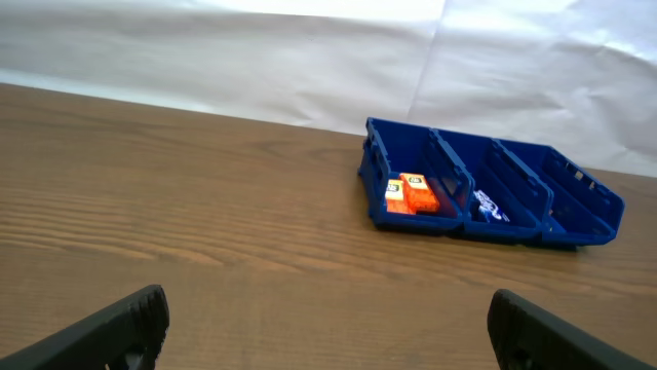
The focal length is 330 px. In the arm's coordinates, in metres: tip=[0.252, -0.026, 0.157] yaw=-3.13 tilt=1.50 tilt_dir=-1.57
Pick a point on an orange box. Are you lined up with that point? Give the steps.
Orange box: at (421, 196)
Where the gripper would land if lowered straight down: below the image
Gap right in the image ≈ 0.126 m
Gap up in the image ≈ 0.283 m
Image right, in the arm's axes = (cos(yaw), sin(yaw)) = (cos(-3.13), sin(-3.13)) = (-1.000, -0.012)
Image up, in the arm's axes = (-sin(yaw), cos(yaw)) = (0.012, -1.000)
Move = gap right × image right + gap up × image up = 0.126 × (-1.000, -0.012) + 0.283 × (0.012, -1.000) = (-0.123, -0.285) m
Target = tip + move = (0.252, -0.026) + (-0.123, -0.285) = (0.129, -0.311) m
Length of the move = √((-0.123)² + (-0.285)²) = 0.310 m
Lined up (within 0.02 m)? 0.310 ≥ 0.02, so no
